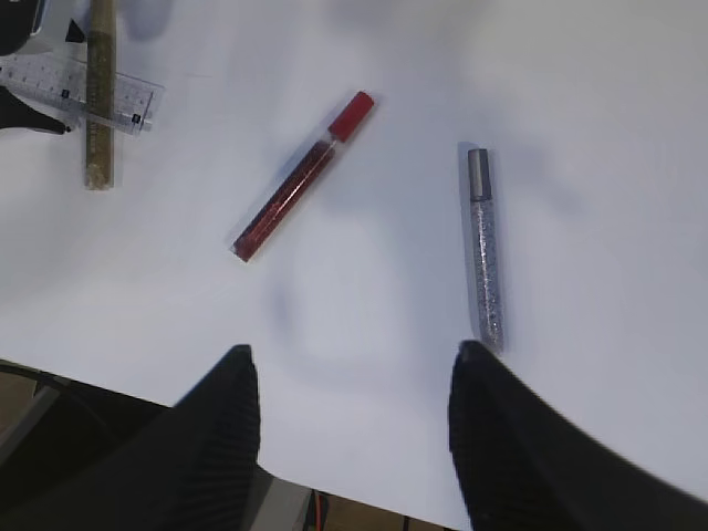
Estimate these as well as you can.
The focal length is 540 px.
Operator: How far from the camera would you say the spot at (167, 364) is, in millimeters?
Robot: 352
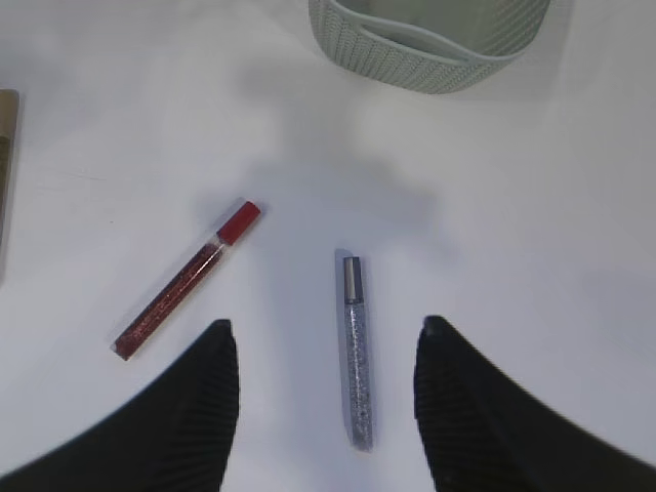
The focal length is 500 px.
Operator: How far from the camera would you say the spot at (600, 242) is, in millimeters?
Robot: 394
